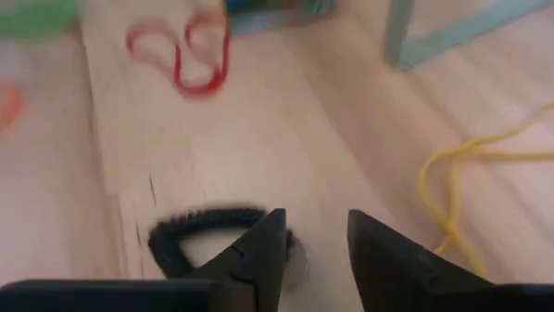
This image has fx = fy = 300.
Say the move that gets the fingers lined up with the pale green perforated stand seen at <406, 52>.
A) 5.0 cm to the left, then 5.8 cm up B) 5.0 cm to the left, then 5.8 cm down C) 5.0 cm to the right, then 5.8 cm down D) 5.0 cm to the right, then 5.8 cm up
D) 5.0 cm to the right, then 5.8 cm up
Measured only along the gripper's pointing direction, how far away from the fingertips is the pale green perforated stand seen at <406, 52>?
A) 4.1 cm B) 7.8 cm
B) 7.8 cm
